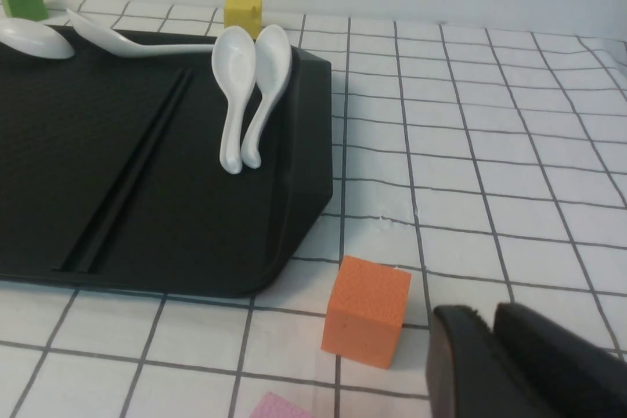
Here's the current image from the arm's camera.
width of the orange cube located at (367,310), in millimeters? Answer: 34
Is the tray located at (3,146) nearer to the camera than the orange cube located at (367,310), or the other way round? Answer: orange cube
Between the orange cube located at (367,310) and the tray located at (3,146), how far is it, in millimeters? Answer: 286
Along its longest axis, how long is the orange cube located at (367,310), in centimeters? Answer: 4.8
